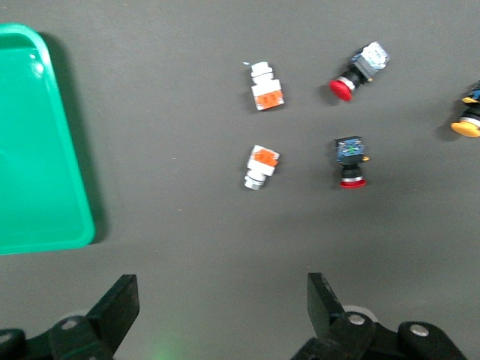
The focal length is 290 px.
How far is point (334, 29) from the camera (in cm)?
40.6
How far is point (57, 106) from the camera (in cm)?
40.7
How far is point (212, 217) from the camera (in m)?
0.488
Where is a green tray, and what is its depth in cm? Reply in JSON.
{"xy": [46, 215], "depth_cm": 48.5}
